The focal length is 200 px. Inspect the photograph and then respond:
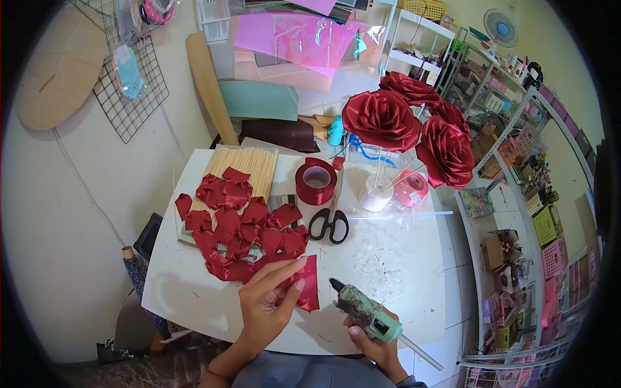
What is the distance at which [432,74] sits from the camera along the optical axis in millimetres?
816

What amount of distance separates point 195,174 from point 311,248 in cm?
30.4

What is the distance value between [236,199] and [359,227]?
23.9 centimetres

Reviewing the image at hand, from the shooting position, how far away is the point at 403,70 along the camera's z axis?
1012 mm

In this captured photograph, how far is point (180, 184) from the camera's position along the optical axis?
15.39 inches

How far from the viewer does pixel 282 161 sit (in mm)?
440

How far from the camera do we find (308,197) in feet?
1.231

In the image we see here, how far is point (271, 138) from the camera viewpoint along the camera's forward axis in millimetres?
1349

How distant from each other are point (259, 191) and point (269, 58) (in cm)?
84.0

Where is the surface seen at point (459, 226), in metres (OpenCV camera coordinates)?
(1.026, 0.247, 1.023)

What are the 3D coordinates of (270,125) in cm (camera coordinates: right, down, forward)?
(-25.7, -46.7, 138.3)

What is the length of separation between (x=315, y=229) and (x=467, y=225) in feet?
3.869

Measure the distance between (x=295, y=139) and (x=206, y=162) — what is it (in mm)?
1021

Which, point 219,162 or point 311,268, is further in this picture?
point 219,162

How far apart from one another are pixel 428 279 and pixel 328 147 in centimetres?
121.5

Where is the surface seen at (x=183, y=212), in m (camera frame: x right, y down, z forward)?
(-0.245, 0.046, 0.343)

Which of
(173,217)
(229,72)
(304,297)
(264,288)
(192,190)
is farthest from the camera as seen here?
(229,72)

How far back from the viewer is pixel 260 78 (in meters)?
0.967

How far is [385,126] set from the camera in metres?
0.197

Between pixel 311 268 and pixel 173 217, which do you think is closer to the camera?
pixel 311 268

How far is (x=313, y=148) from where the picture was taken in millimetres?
1372

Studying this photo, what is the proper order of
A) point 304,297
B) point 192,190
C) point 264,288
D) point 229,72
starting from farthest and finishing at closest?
point 229,72, point 192,190, point 304,297, point 264,288
